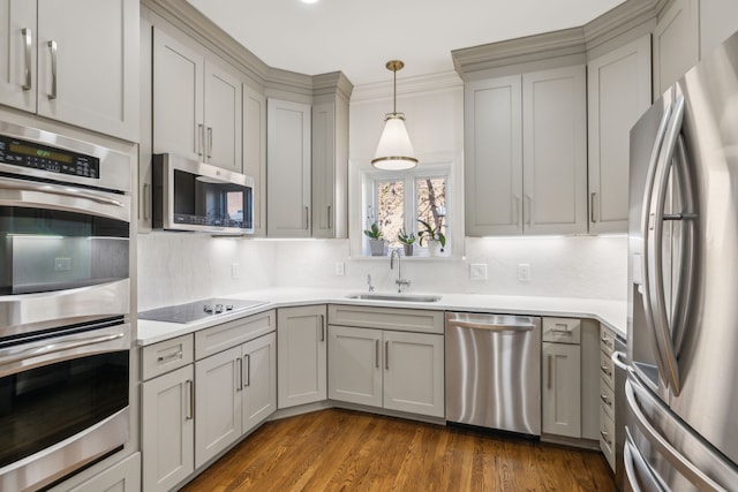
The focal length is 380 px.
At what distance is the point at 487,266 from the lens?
10.1 feet

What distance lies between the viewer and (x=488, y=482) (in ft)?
6.81

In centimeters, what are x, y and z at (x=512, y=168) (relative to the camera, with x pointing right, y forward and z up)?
(102, 273, 55)

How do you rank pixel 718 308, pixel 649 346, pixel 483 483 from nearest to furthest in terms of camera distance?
pixel 718 308 → pixel 649 346 → pixel 483 483

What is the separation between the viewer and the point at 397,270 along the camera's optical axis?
132 inches

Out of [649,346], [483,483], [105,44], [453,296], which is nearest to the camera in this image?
[649,346]

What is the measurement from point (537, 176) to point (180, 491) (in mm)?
2872

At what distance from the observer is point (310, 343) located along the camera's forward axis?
287cm

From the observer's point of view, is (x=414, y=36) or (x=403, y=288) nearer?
(x=414, y=36)

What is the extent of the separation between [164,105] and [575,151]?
2.58m

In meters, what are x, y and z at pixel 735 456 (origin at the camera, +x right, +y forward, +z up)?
(0.73, 0.77, -0.42)

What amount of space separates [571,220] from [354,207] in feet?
5.71

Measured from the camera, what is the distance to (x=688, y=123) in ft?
3.04

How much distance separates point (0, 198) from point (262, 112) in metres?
2.09

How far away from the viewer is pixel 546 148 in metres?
2.64

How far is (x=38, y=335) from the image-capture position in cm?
129

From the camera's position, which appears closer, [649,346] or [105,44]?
[649,346]

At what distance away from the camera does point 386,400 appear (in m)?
2.78

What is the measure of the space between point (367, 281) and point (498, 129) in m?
1.64

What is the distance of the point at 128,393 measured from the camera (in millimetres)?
1646

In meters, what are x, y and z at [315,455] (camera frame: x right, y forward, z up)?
(-0.33, 2.34, -1.29)

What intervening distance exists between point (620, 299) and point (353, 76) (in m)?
2.69

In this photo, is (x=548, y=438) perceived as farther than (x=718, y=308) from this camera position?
Yes
